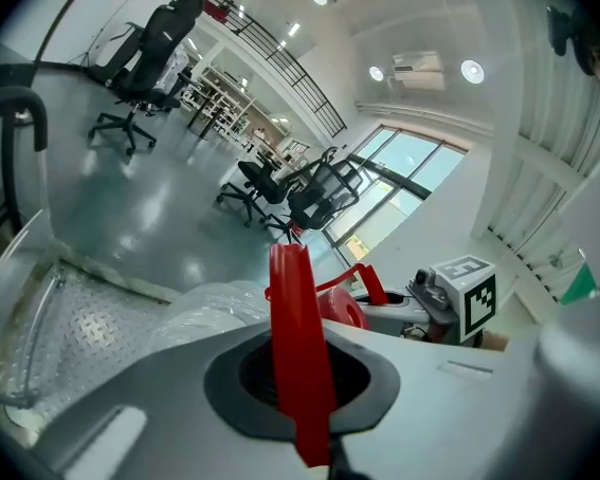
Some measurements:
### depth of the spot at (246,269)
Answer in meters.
1.08m

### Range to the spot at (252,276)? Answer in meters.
1.08m

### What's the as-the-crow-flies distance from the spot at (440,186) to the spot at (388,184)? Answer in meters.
1.47m

